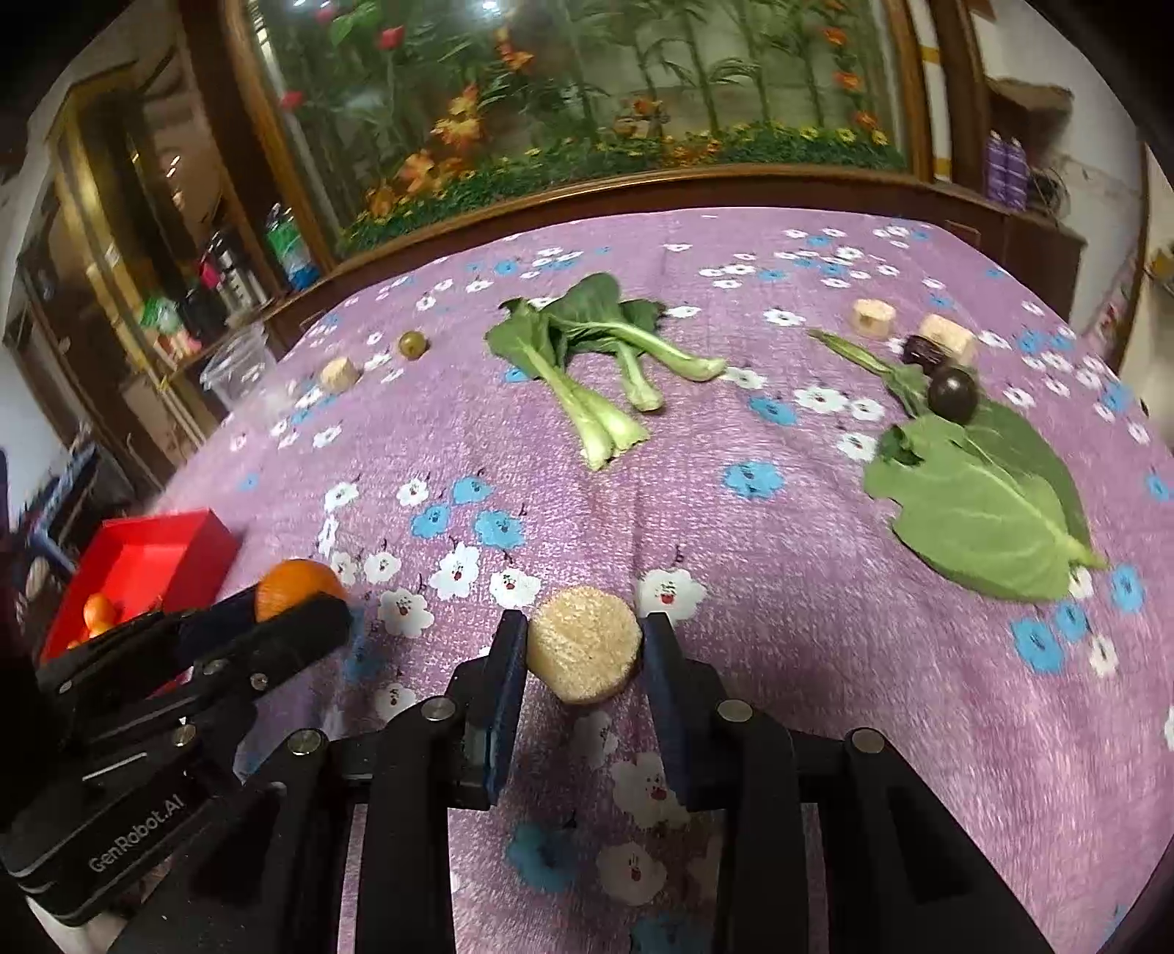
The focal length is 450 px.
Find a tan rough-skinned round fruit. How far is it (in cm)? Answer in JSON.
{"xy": [585, 646], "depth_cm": 10.9}
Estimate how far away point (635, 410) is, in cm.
21.2
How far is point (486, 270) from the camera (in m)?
0.450
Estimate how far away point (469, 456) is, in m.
0.220
